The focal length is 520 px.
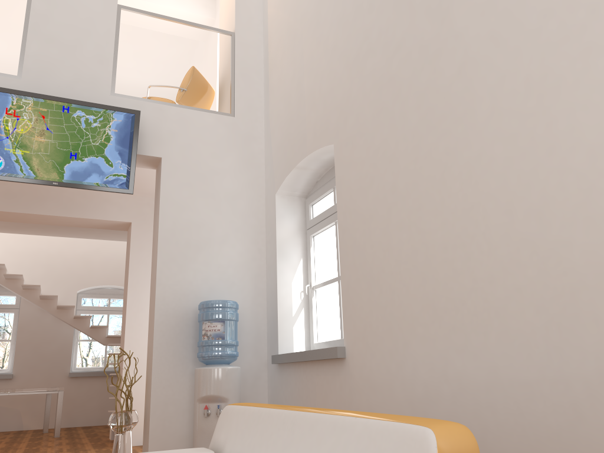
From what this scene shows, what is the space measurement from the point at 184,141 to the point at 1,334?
8883 millimetres

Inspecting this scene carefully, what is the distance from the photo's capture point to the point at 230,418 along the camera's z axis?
293 cm

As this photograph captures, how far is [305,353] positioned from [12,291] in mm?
7479

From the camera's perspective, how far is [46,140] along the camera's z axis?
477 cm

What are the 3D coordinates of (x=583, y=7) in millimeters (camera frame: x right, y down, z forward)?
(1194, -929, 2223)

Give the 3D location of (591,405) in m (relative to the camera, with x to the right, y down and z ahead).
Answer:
(1.13, 0.70, 2.04)

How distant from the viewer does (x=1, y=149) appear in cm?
462

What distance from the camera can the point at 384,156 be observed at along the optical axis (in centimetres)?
356

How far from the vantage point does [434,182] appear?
3042 millimetres

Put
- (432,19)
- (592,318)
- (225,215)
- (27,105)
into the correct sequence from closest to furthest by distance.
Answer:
(592,318) → (432,19) → (27,105) → (225,215)

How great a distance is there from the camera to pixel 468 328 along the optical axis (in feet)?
8.80

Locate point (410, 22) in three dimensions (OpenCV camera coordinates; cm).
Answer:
(71, -133, 342)

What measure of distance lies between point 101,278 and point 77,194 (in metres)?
4.02

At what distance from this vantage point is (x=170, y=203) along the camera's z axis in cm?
525

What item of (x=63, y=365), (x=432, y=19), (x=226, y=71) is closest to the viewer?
(x=432, y=19)

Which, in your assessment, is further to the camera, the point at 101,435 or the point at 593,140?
the point at 101,435

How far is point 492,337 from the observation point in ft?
8.29

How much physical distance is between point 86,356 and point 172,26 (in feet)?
29.7

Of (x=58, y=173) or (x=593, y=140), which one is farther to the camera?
(x=58, y=173)

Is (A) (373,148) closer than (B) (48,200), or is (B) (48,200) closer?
(A) (373,148)

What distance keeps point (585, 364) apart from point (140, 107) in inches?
185

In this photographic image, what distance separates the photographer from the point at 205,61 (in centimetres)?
588

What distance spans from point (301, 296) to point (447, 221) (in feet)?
8.46
